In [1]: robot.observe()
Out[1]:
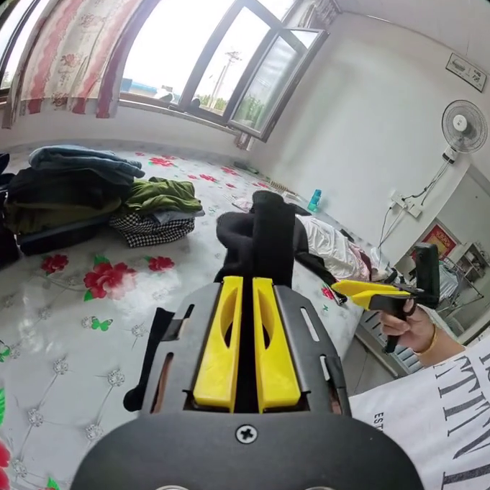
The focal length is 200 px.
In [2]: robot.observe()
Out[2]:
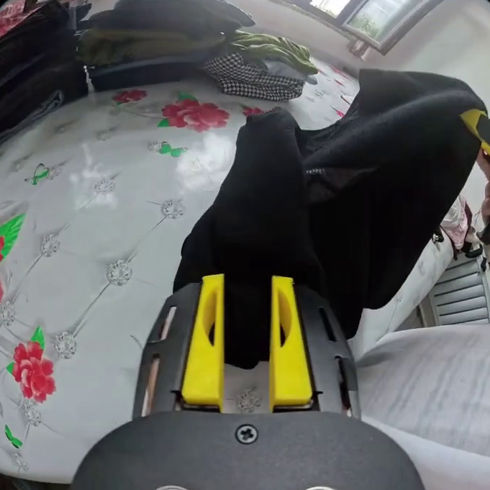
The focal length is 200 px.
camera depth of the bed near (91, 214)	26 cm.
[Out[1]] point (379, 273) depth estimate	108 cm.
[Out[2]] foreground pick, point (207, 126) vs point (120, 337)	Point (120, 337).
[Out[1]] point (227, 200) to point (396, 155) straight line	170 cm.
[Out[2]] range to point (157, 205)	30 cm.
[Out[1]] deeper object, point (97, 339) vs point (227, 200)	Point (227, 200).
